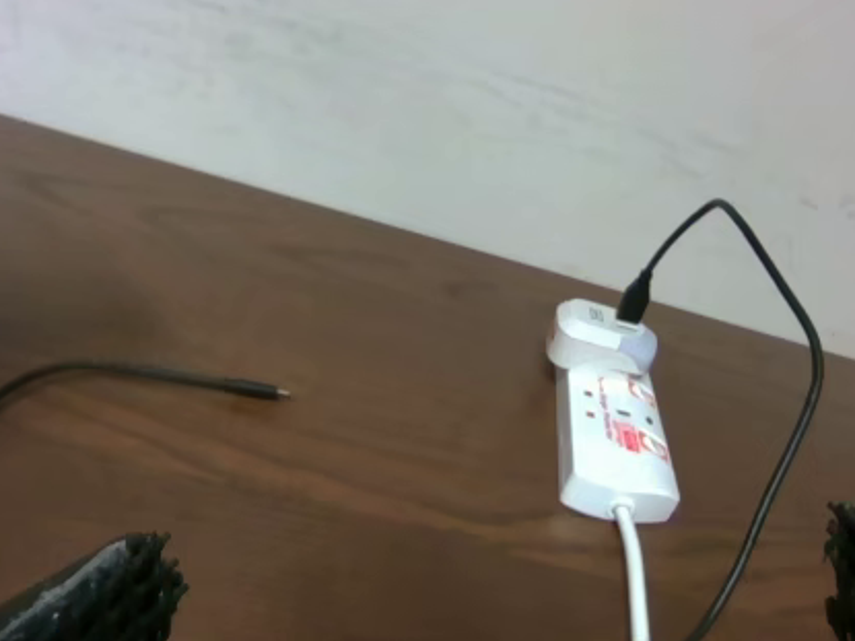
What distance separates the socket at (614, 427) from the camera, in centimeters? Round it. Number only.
38

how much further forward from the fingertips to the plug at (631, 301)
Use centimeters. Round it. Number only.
35

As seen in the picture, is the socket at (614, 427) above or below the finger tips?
Above

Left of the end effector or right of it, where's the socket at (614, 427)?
right

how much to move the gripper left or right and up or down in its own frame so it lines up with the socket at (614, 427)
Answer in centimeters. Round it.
right: 7, down: 13

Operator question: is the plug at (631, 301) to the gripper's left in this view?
No

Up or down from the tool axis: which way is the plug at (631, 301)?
down

